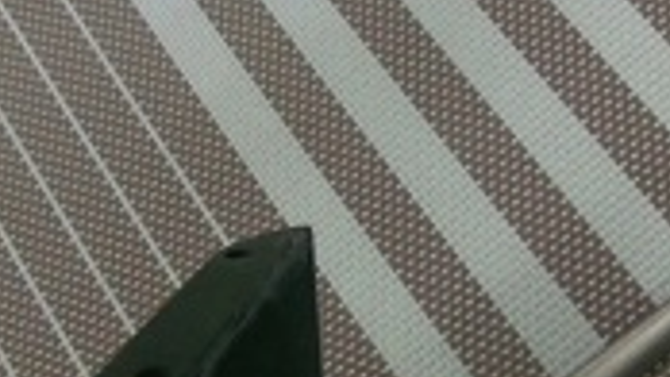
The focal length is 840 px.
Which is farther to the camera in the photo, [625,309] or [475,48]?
[475,48]

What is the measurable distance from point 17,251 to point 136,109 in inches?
1.51

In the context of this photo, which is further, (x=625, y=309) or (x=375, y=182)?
(x=375, y=182)

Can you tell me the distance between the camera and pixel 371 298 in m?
0.16

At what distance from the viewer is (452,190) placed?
0.16 m

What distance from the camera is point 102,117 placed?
193mm

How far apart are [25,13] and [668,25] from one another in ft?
0.46

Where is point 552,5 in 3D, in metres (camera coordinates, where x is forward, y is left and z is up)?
(0.162, -0.043, 0.036)

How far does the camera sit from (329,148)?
0.17 m

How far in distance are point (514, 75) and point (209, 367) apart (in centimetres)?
10.6

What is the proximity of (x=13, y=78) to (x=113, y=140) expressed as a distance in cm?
3.0

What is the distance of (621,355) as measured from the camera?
0.450ft

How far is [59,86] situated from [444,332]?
0.10 m

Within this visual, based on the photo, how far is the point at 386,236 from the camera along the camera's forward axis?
163 millimetres

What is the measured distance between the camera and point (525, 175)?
0.512 ft

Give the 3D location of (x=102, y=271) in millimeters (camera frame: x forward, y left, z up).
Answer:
(184, 46, -17)

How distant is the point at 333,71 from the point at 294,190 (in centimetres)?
2.6

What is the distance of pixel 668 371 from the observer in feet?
0.45

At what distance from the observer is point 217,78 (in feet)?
0.61

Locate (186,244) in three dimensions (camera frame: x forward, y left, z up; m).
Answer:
(0.178, 0.028, -0.011)

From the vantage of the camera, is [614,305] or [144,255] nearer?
[614,305]
